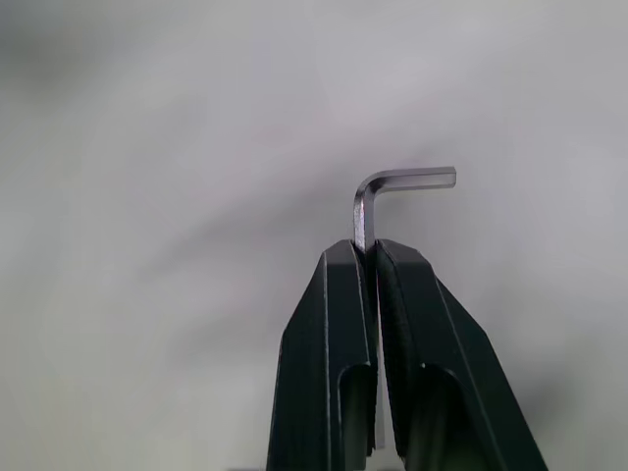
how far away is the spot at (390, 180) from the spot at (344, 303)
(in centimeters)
4.3

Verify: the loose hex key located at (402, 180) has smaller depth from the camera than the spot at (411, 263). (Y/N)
N

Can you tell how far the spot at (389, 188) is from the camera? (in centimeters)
10.0

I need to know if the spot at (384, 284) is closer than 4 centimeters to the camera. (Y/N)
N

